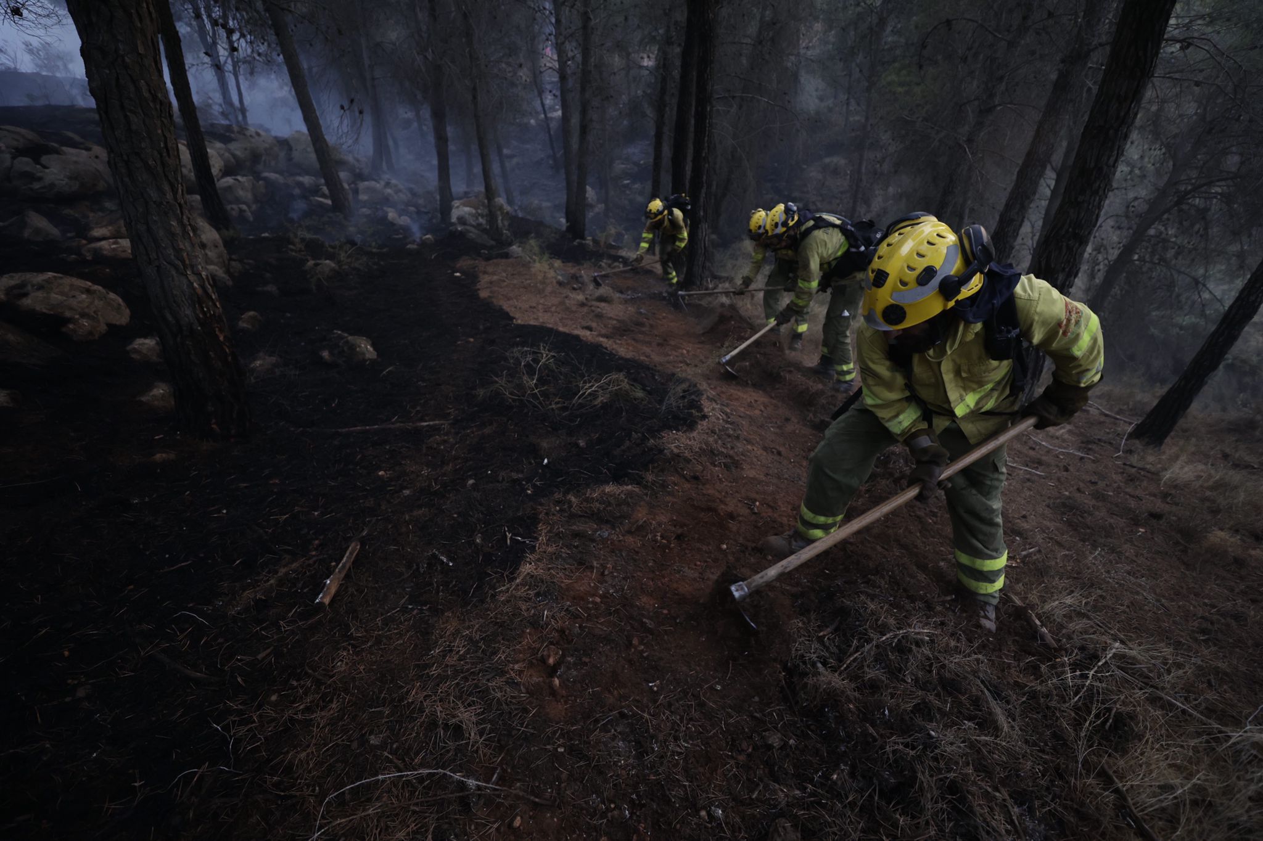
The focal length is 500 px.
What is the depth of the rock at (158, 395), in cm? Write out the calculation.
Edges: (137, 398), (174, 398)
Physical size: about 31.9 cm
Size in the image = 174 - 137 = 37 px
Depth = focal length * physical size / size in the image = 500 * 31.9 / 37 = 431.1 cm
